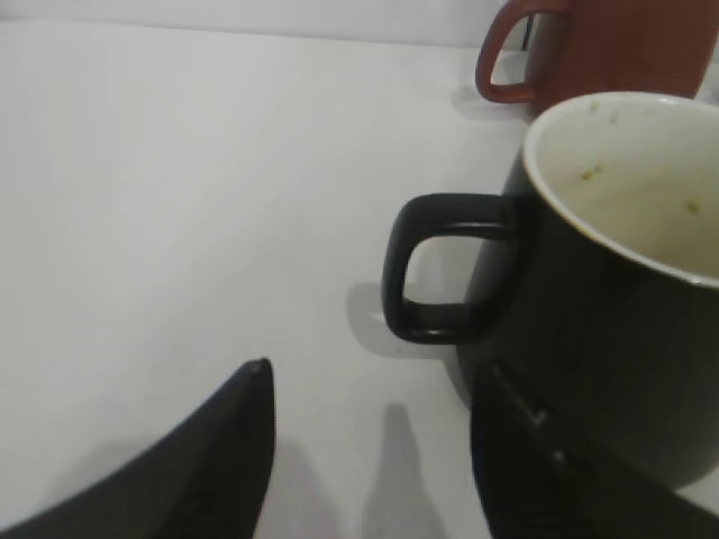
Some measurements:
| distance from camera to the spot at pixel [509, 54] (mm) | 384 |
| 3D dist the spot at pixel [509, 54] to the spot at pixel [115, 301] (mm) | 303 |
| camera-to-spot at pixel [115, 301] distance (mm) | 215 |
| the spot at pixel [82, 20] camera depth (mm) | 402 |
